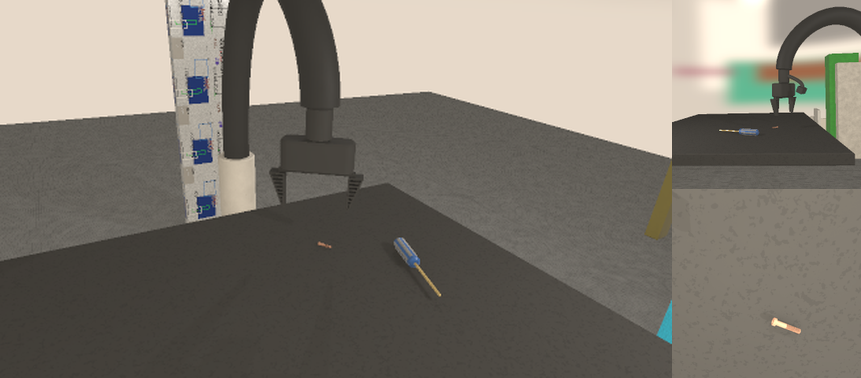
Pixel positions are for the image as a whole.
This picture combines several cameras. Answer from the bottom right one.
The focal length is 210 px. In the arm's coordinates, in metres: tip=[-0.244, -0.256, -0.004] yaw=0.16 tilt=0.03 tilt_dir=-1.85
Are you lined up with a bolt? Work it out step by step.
Bolt: pixel (785, 326)
Going straight down, the gripper lands at: (760, 288)
Error right in the image ~ 0.020 m
Error up in the image ~ -0.029 m
Image right, in the arm's axes = (cos(yaw), sin(yaw)) = (cos(0.16), sin(0.16)) = (0.987, 0.159)
Image up, in the arm's axes = (-sin(yaw), cos(yaw)) = (-0.159, 0.987)
Move = error right * image right + error up * image up = 0.020 * (0.987, 0.159) + (-0.029) * (-0.159, 0.987) = (0.024, -0.025) m
New position = tip + move = (-0.244, -0.256) + (0.024, -0.025) = (-0.220, -0.281) m
Distance to move = sqrt(0.024**2 + (-0.025)**2) = 0.035 m
Lined up (within 0.02 m)? 0.035 >= 0.02, so no
